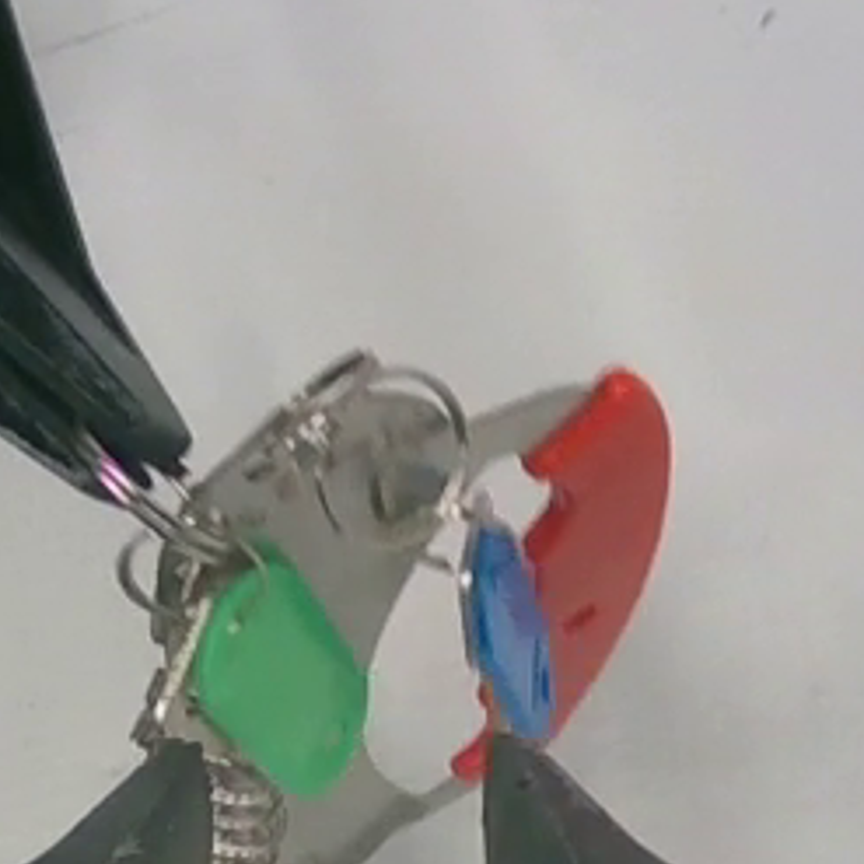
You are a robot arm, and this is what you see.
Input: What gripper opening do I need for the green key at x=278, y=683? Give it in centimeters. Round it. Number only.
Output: 2
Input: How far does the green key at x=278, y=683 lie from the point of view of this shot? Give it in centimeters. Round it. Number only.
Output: 17
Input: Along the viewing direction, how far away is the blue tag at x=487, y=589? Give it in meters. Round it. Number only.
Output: 0.18
